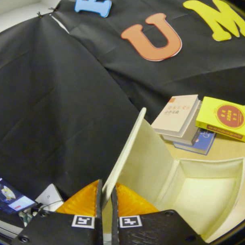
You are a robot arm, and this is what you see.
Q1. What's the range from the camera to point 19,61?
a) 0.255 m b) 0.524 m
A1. b

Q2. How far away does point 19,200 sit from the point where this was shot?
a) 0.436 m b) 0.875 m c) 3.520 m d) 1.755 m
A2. a

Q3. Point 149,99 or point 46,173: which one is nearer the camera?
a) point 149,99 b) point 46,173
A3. b

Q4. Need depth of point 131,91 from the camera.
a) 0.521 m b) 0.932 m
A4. b

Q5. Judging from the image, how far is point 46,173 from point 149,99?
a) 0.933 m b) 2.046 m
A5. a

